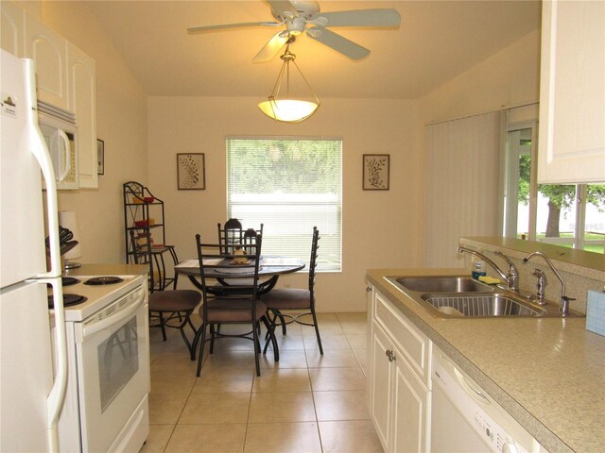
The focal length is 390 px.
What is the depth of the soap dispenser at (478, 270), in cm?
211.5
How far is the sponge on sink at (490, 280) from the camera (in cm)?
196.6
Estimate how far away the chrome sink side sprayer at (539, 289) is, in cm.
162.6
